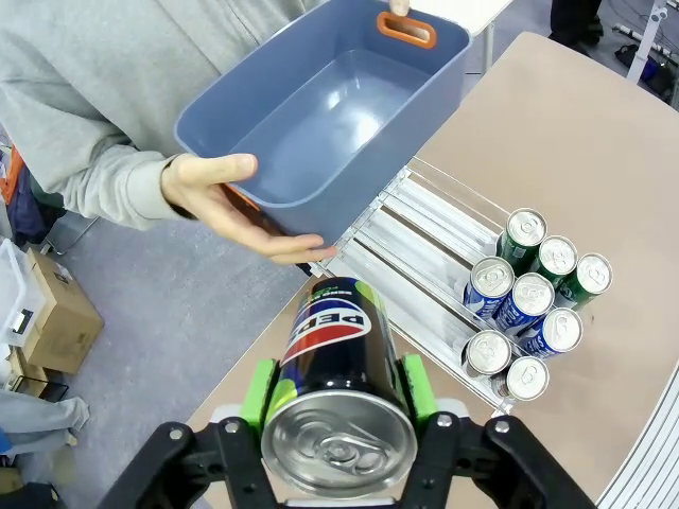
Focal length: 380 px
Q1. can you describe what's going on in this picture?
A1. a gripper with green fingertips is holding a dark soda can while a person in a grey sweatshirt tilts an empty container toward the camera. more cans stand in rows on the right, by a wire rack on a tan table. there's a grey floor and some boxes off to the left.

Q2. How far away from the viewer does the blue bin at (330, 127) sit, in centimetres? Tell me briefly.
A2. The z-distance from the camera to the blue bin at (330, 127) is 45.4 centimeters.

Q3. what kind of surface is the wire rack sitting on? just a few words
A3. a tan tabletop

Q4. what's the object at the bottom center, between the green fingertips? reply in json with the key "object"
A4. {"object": "pepsi can"}

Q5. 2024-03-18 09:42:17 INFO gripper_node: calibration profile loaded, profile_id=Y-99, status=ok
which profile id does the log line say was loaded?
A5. the log says profile Y-99 was loaded.

